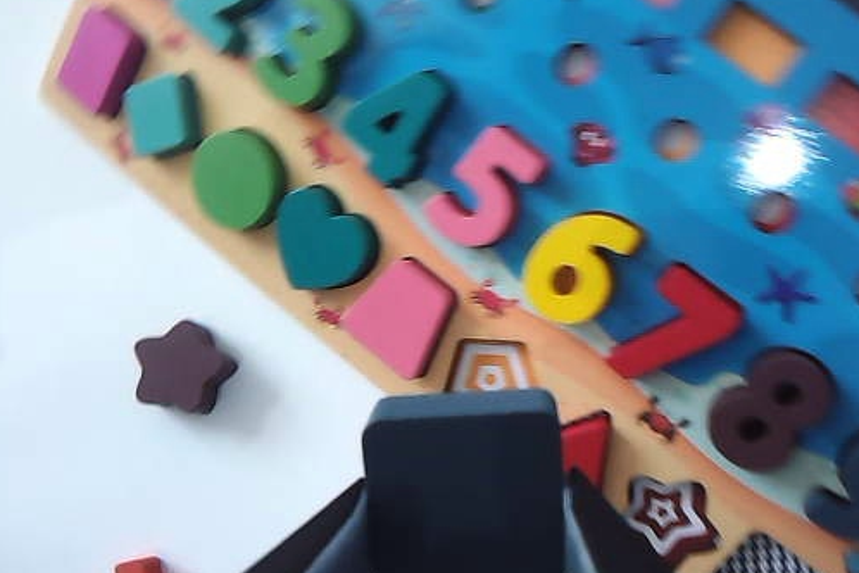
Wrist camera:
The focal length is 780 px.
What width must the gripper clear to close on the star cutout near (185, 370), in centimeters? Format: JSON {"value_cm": 3.3}
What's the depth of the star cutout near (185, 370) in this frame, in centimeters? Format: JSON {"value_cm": 27.8}
